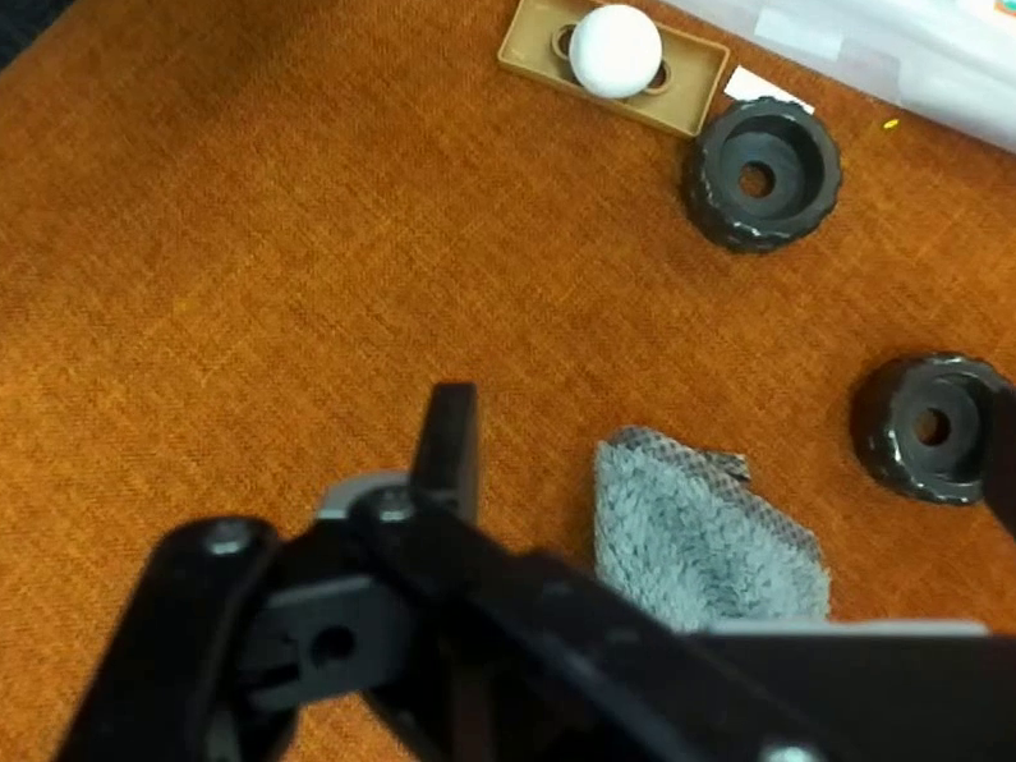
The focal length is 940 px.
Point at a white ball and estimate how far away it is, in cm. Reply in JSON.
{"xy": [615, 51], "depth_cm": 35.5}
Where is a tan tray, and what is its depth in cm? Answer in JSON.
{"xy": [685, 77], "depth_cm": 38.5}
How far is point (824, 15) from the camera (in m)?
0.289
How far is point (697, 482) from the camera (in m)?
0.319
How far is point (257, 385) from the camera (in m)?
0.361
